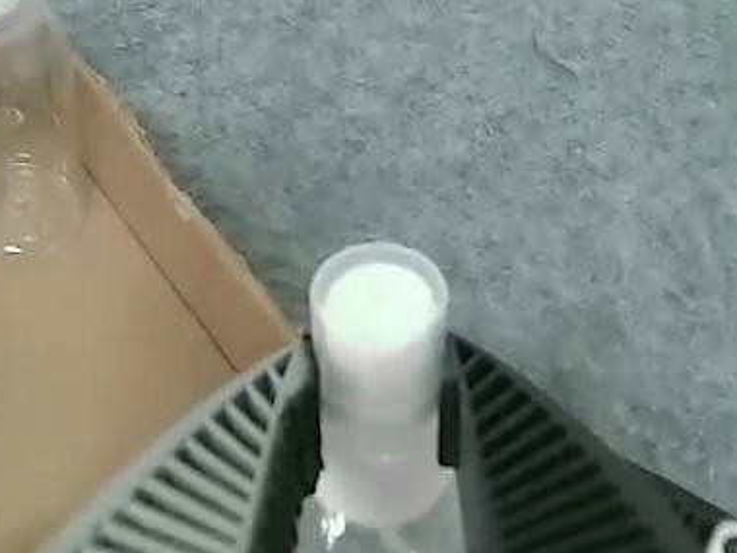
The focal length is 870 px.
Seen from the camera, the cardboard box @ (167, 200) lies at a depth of 30.1 centimeters.
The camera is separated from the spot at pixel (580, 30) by 41.9 centimeters.
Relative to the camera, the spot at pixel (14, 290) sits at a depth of 31.3 centimeters.
